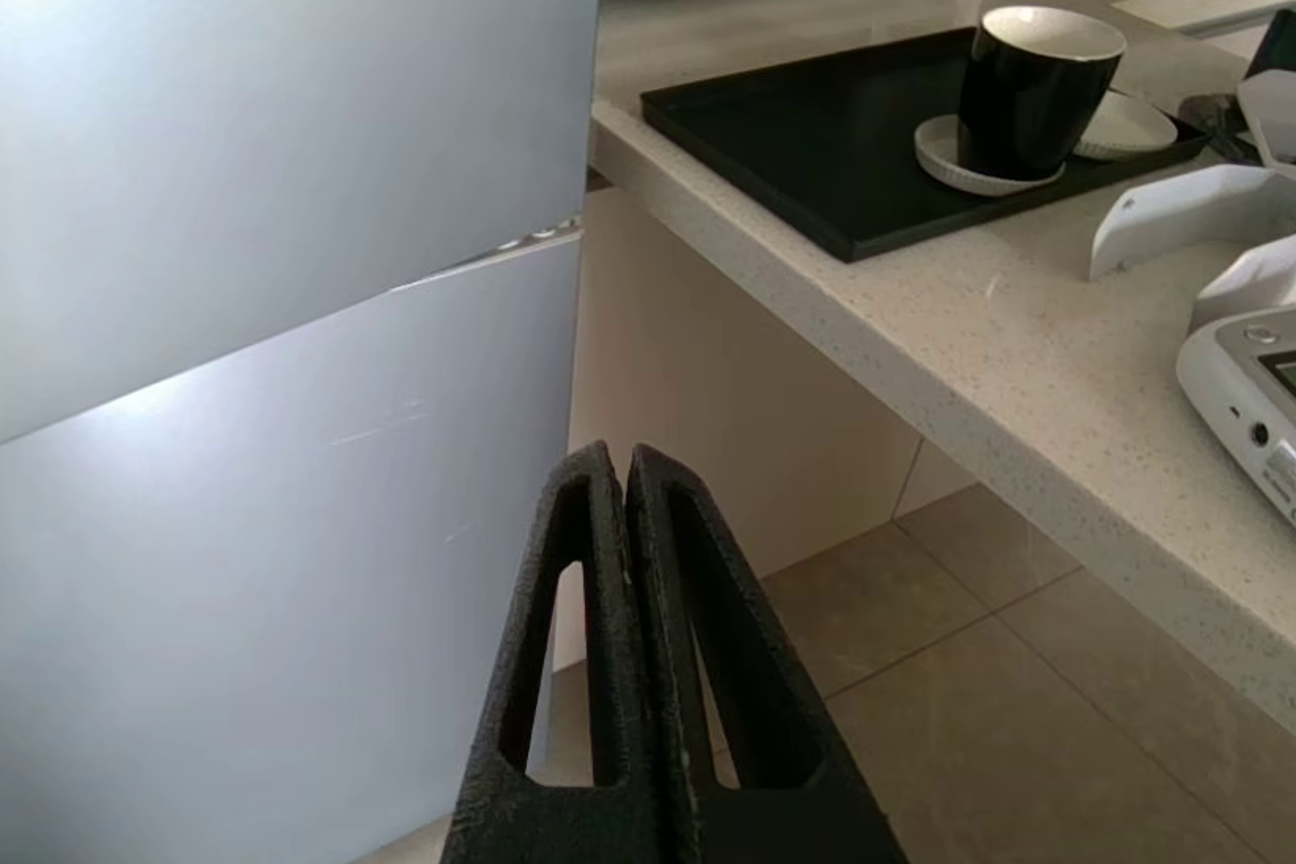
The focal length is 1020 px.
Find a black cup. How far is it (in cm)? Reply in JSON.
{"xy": [1046, 52], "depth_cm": 66.6}
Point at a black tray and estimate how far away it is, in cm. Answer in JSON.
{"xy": [801, 126], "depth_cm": 75.7}
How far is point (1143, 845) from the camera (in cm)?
127.5
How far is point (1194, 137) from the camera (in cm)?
74.6
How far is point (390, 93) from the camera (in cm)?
61.6
